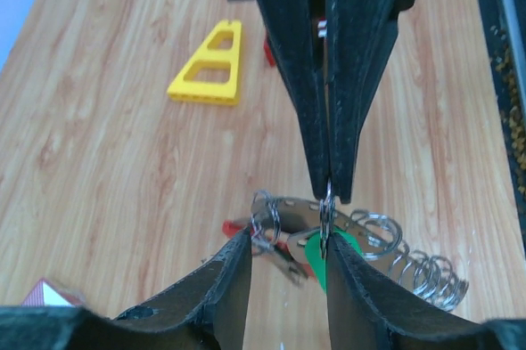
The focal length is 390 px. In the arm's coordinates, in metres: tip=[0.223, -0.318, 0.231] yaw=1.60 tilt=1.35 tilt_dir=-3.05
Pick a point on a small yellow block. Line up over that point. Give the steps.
Small yellow block: at (202, 92)
Going straight down, the gripper lands at: (292, 243)
Gap right in the image ≈ -0.164 m
Gap up in the image ≈ 0.269 m
Image right, in the arm's axes = (cos(yaw), sin(yaw)) = (cos(1.60), sin(1.60)) = (-0.029, 1.000)
Image up, in the arm's axes = (-sin(yaw), cos(yaw)) = (-1.000, -0.029)
Move = gap right × image right + gap up × image up = -0.164 × (-0.029, 1.000) + 0.269 × (-1.000, -0.029) = (-0.264, -0.172) m
New position = tip + move = (0.223, -0.318) + (-0.264, -0.172) = (-0.041, -0.490) m
Length of the move = √((-0.264)² + (-0.172)²) = 0.315 m
Already lined up (within 0.02 m)? 0.315 ≥ 0.02, so no
